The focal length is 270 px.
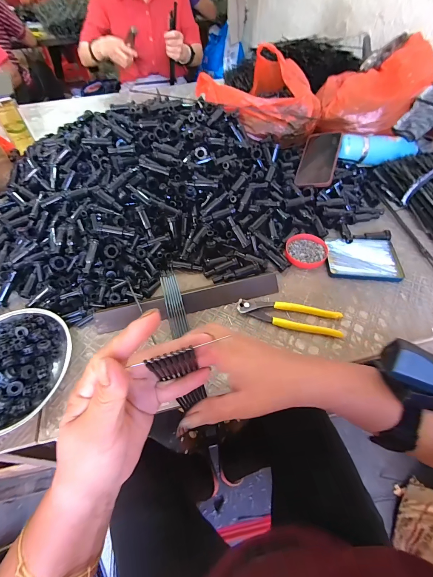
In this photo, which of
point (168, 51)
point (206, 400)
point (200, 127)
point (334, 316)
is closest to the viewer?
point (206, 400)

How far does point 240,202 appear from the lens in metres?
0.536

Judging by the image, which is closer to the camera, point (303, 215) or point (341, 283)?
point (341, 283)

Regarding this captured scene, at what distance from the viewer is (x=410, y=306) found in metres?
0.471

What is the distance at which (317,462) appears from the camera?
1.705ft

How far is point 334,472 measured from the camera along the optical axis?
19.64 inches

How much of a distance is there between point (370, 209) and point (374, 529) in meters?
0.570

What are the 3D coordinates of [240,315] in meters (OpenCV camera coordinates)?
(0.041, 0.044, 0.466)

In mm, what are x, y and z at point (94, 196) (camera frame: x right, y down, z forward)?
(-244, -185, 523)

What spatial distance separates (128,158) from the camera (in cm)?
55.1

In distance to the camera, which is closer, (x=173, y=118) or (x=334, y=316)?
(x=334, y=316)

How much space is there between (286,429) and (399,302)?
32.5 cm

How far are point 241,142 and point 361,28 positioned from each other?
0.831 meters

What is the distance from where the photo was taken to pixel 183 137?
54.7cm

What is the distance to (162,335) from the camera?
449 millimetres

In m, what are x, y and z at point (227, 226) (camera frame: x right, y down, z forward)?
(0.021, -0.122, 0.521)

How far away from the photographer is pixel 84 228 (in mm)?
519

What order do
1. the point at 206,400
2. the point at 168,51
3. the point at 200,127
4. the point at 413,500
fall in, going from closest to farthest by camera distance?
1. the point at 206,400
2. the point at 200,127
3. the point at 413,500
4. the point at 168,51

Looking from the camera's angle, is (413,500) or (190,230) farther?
(413,500)

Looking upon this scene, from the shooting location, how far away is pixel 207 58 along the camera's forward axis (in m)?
1.957

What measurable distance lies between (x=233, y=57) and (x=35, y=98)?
4.526 feet

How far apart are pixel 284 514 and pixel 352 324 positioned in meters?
0.369

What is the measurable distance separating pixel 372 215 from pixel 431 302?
21.2 cm
